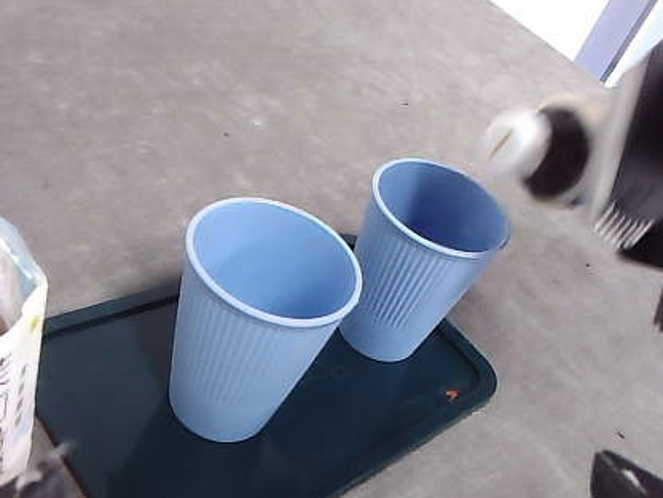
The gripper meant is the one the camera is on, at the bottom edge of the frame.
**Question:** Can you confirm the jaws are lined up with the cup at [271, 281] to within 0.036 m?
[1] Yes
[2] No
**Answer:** 2

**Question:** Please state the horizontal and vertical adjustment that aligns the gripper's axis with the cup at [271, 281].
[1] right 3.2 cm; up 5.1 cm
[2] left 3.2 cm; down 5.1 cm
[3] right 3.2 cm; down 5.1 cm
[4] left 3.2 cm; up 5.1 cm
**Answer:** 2

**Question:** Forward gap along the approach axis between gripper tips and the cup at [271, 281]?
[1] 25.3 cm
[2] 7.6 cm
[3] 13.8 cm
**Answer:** 1

